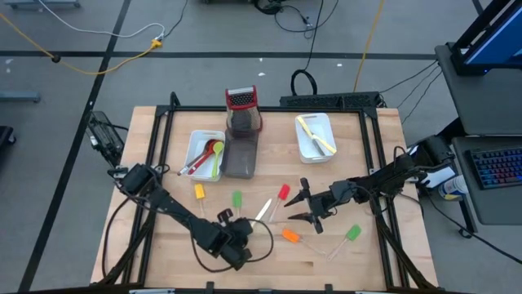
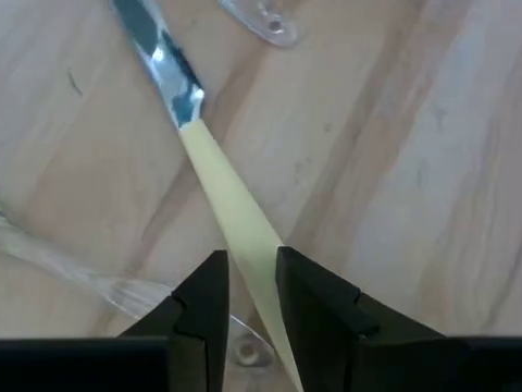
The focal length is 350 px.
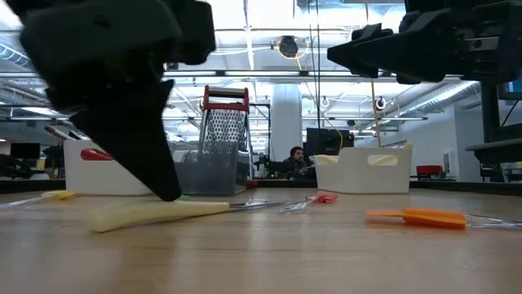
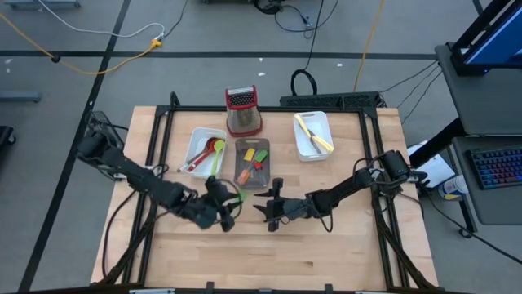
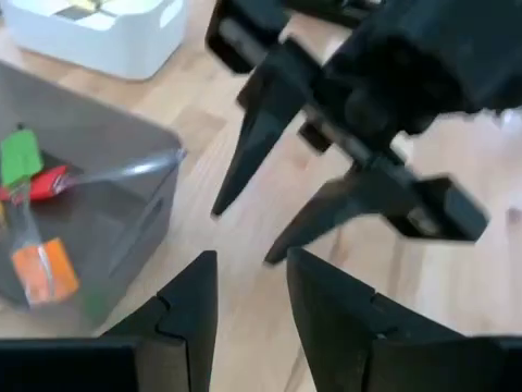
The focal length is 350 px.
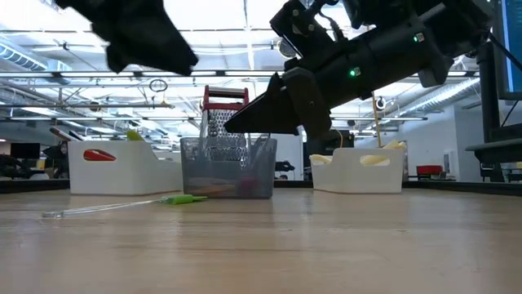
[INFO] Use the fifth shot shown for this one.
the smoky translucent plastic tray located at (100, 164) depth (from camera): 30.9 cm.
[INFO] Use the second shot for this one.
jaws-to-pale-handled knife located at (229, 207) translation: Left 0.6 cm / up 1.9 cm / back 0.2 cm.
